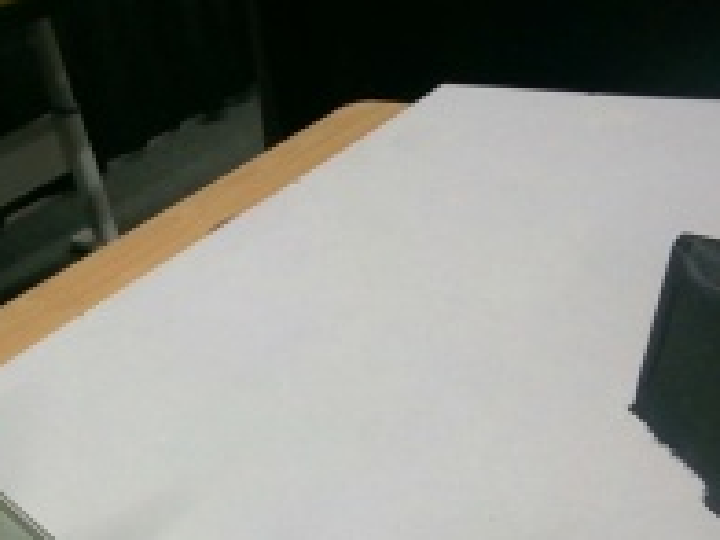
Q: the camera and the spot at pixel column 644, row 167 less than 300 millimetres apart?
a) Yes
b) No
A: b
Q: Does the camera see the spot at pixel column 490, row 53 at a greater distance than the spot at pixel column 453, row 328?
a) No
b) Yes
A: b
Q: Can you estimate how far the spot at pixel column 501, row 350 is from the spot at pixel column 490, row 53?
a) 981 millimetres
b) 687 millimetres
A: a
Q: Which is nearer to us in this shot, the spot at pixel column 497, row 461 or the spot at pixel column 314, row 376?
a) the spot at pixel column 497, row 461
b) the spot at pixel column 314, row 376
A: a
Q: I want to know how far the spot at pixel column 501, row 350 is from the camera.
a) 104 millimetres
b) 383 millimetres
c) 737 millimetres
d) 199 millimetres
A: b
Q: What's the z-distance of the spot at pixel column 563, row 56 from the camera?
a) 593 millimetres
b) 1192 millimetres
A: b
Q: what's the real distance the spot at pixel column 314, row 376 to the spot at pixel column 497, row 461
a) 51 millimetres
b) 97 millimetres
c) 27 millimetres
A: b
